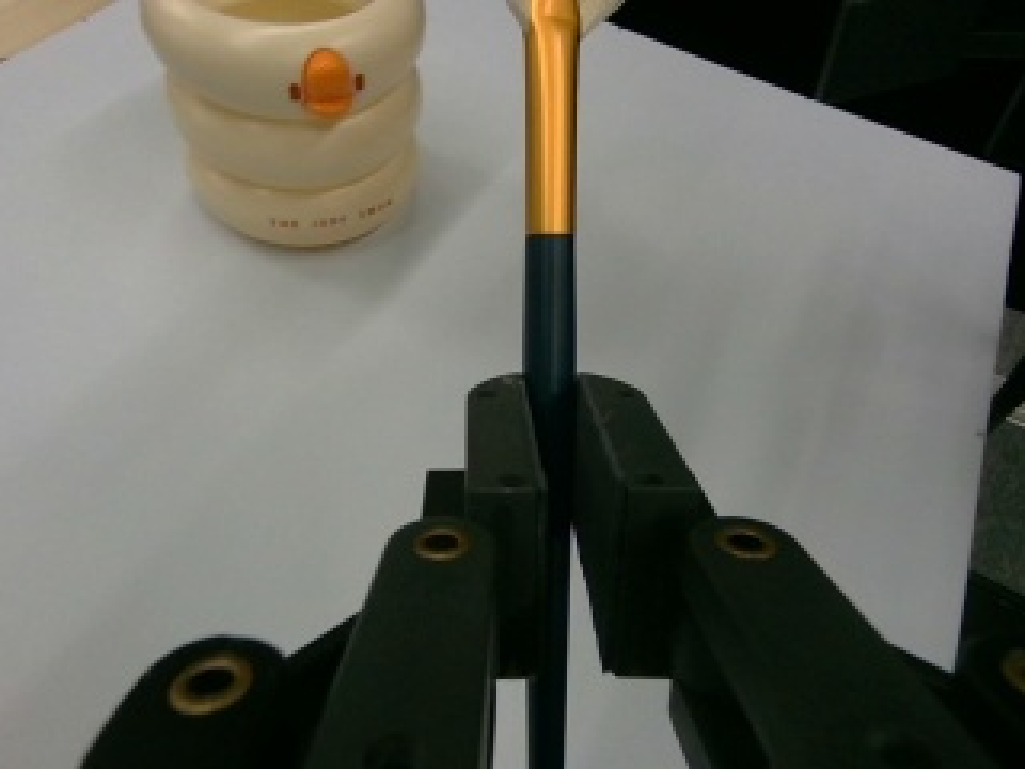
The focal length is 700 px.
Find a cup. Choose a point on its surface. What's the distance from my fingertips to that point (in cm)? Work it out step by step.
Where the fingertips would meet: at (552, 431), depth ≈ 11.4 cm
Cup: at (296, 123), depth ≈ 25.3 cm
Forward = object depth − fingertip depth = 25.3 − 11.4 = 13.9 cm
Right of the fingertips ≈ -8.2 cm
Down from the fingertips ≈ -10.3 cm
Total distance = √(forward² + right² + down²) = √(13.9² + (-8.2)² + (-10.3)²) = 19.1 cm
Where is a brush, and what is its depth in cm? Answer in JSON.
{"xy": [549, 193], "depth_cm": 9.2}
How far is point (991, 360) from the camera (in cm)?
32.7
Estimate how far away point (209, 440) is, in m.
0.25
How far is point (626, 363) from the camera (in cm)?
29.6
